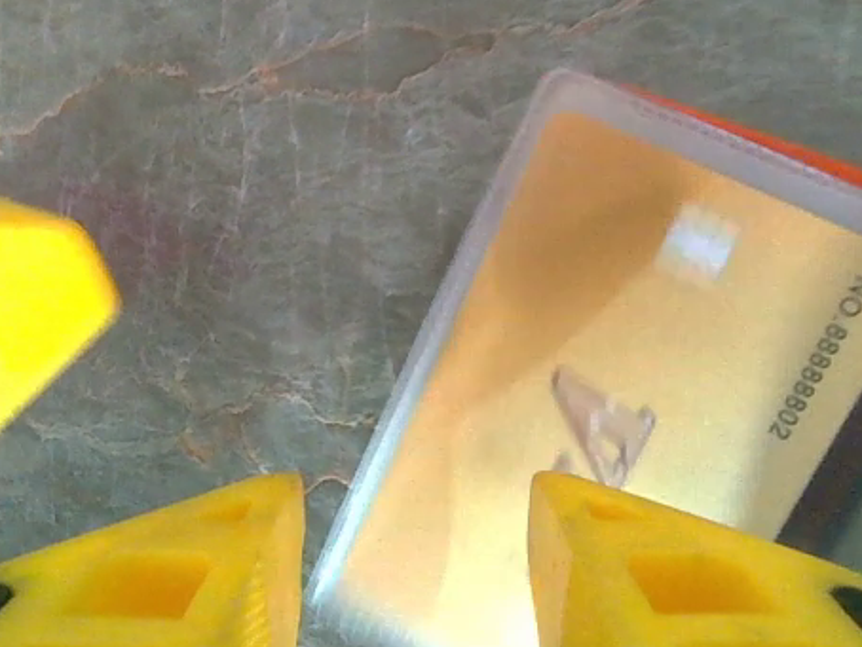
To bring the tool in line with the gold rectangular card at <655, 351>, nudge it right.
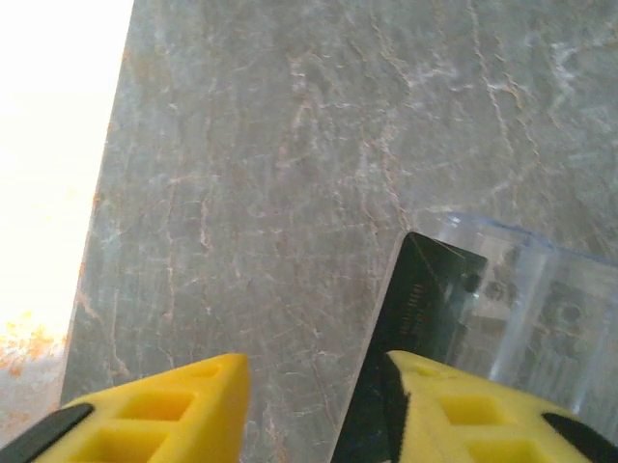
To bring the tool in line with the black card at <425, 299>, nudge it right.
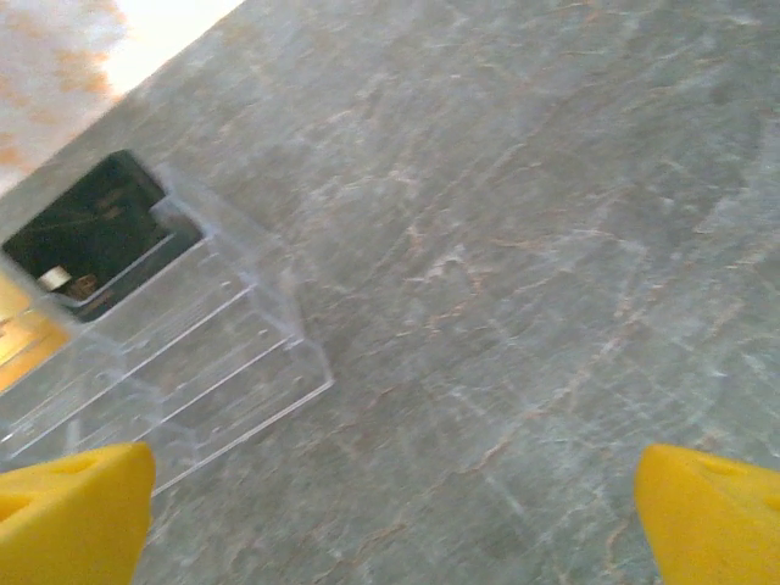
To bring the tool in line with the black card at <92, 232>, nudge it left.
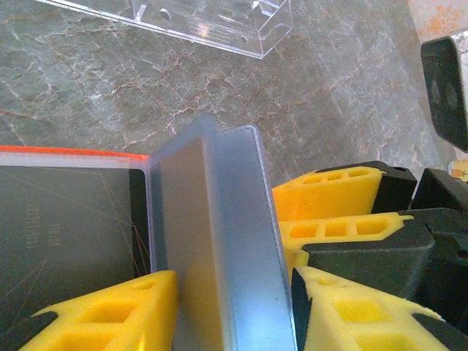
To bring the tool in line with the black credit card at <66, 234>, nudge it left.
